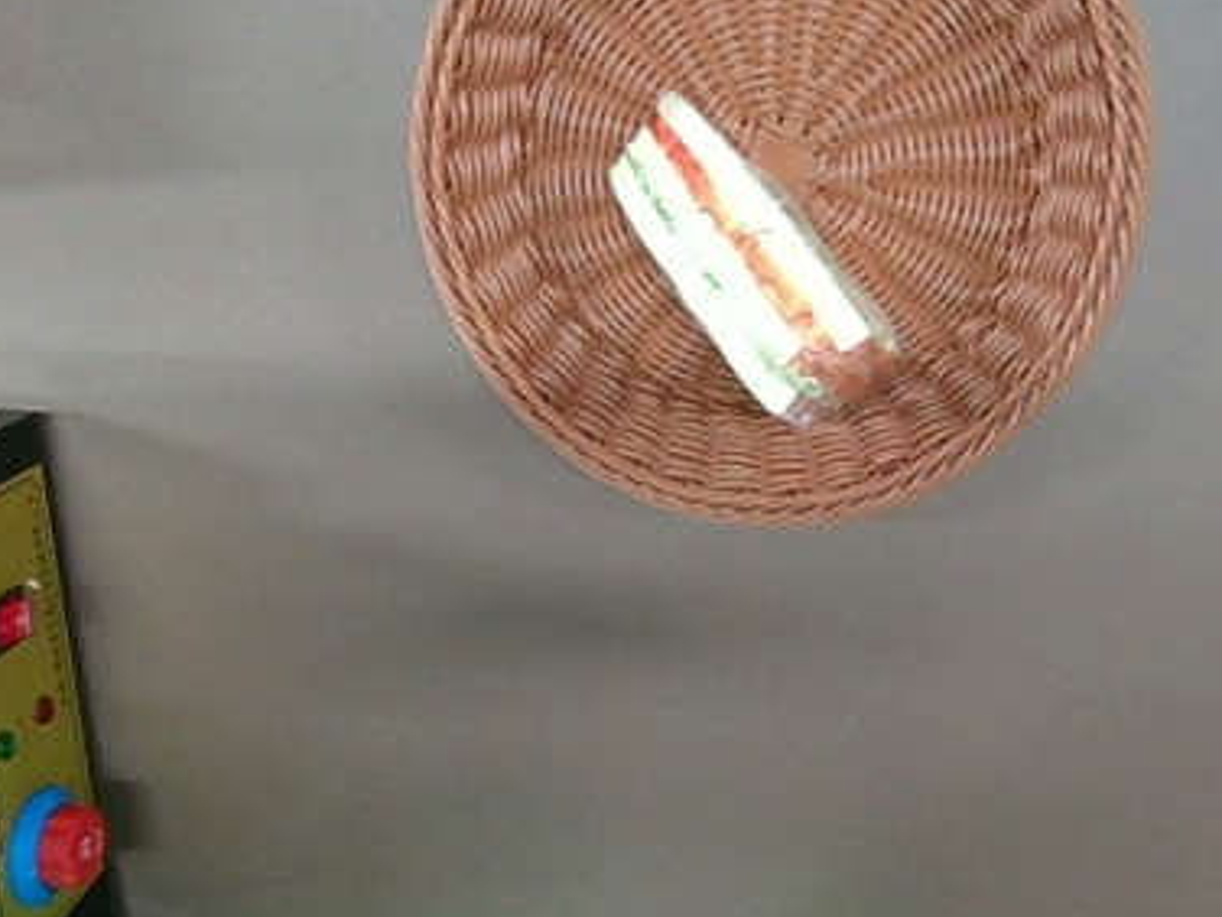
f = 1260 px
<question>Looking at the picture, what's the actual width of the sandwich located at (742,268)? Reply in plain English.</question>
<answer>The sandwich located at (742,268): about 5.5 cm.</answer>
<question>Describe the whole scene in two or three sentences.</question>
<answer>A round, reddish-brown wicker basket holding a wrapped sandwich sits on a plain grey surface. At the lower left, part of a yellow-gold panel with a dark edge can be seen, with a red and blue knob and small red and green parts on it.</answer>
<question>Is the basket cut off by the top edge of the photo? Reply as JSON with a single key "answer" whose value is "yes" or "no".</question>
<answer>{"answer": "yes"}</answer>
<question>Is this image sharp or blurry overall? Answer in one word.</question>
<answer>Blurry</answer>
